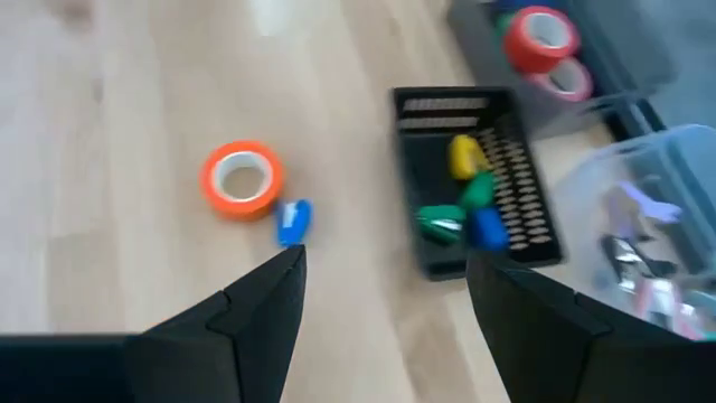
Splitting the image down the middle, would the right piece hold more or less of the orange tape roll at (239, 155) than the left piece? less
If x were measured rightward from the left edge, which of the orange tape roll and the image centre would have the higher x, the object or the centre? the centre
